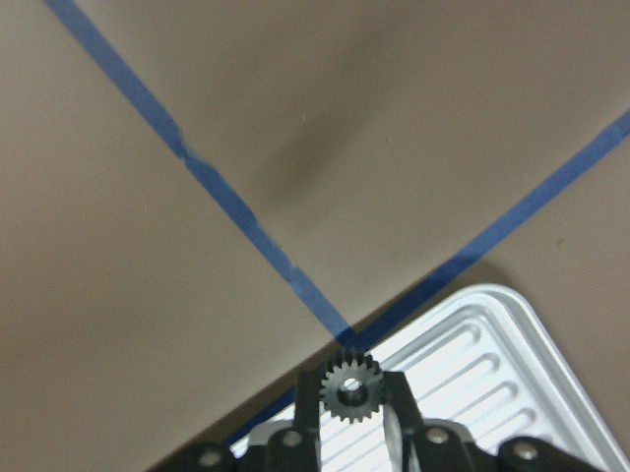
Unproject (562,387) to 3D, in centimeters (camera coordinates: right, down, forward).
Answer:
(13.1, 8.1, 24.4)

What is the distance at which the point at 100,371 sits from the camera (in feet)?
0.76

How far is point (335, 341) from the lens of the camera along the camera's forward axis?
0.771 ft

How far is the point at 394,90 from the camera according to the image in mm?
210

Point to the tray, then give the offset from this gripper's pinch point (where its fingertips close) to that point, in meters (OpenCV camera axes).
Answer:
[473,365], offset (0.070, 0.010, 0.080)

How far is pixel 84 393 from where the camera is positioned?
0.23 meters

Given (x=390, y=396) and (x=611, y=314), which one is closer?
(x=390, y=396)

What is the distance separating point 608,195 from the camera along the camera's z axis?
226mm

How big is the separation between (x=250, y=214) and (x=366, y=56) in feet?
0.30

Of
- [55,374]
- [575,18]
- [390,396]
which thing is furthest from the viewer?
[55,374]

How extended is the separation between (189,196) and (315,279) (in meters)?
0.07

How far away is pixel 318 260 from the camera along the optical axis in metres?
0.23

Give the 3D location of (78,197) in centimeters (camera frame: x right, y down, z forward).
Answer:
(-11.1, -1.8, 21.4)

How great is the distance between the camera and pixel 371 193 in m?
0.22

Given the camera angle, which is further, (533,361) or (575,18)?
(533,361)

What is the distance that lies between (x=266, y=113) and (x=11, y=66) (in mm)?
113

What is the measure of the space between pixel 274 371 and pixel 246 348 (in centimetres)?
1.9

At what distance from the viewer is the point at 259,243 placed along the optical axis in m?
0.22
